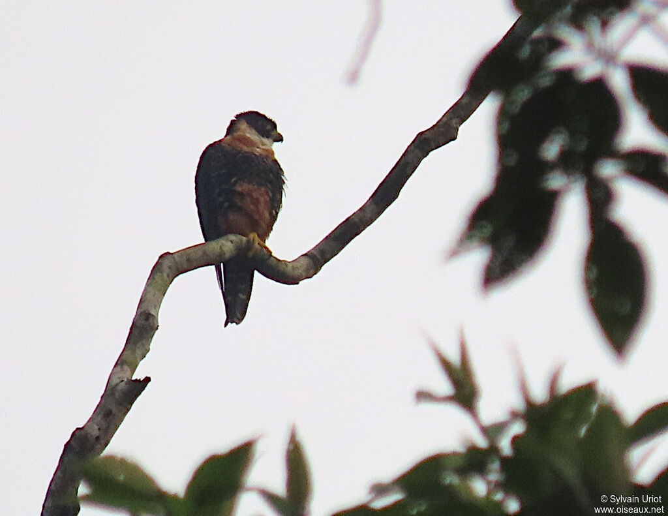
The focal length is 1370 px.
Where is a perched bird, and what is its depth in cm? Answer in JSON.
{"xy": [239, 197], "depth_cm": 177.1}
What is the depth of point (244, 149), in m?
1.84
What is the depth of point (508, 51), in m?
0.82
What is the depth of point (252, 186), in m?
1.79
